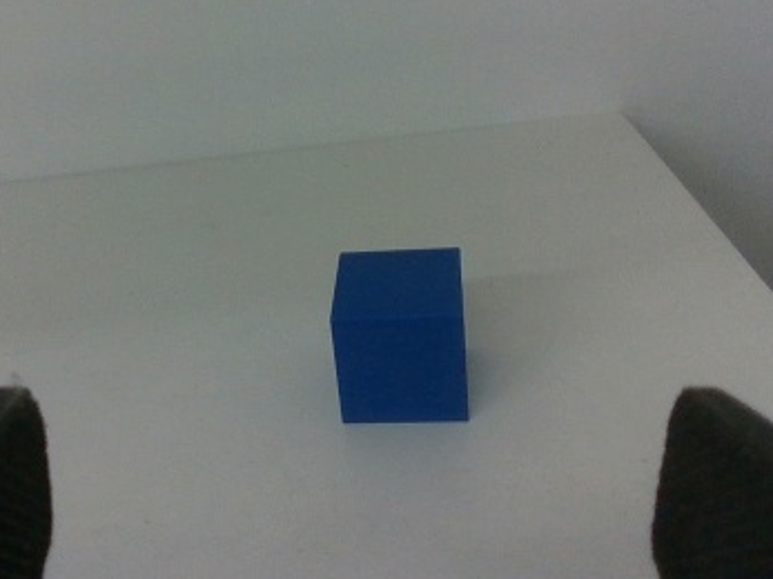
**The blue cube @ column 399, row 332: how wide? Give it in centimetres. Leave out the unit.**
4.8

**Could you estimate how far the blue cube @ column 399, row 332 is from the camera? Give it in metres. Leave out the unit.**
0.369

